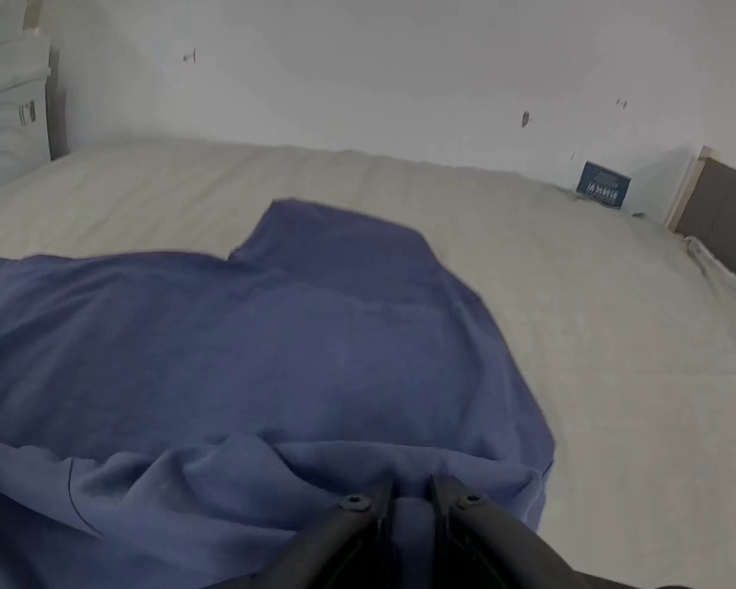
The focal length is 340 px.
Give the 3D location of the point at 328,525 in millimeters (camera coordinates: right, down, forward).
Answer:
(-12, 57, 73)

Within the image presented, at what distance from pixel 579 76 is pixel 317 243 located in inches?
35.17

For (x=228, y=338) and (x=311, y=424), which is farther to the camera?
(x=228, y=338)

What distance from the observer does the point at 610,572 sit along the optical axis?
0.359 ft

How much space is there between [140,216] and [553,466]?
51.8 cm

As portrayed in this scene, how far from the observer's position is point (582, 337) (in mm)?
273

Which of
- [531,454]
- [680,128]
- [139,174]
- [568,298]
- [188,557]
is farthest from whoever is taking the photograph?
[680,128]

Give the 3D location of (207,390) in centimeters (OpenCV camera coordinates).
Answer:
(-9.8, 5.4, 18.6)

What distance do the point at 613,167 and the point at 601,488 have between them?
39.61 inches

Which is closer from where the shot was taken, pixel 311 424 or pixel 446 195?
pixel 311 424

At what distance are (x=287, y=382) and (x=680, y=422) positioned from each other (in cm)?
31.9

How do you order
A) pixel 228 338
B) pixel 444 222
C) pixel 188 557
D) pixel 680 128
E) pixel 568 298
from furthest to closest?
1. pixel 680 128
2. pixel 444 222
3. pixel 568 298
4. pixel 228 338
5. pixel 188 557

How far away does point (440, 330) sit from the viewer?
0.785ft

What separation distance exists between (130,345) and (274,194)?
324 mm

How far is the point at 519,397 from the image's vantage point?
0.201 meters

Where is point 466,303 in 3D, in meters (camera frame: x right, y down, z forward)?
(0.082, 0.007, 0.274)

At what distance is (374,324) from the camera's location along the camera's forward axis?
23.8 cm

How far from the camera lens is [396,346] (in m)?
0.224

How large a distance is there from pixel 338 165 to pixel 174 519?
645 mm

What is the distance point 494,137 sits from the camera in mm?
825

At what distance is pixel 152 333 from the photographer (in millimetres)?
218

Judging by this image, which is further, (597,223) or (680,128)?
(680,128)

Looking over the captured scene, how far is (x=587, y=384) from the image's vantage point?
22.6 cm
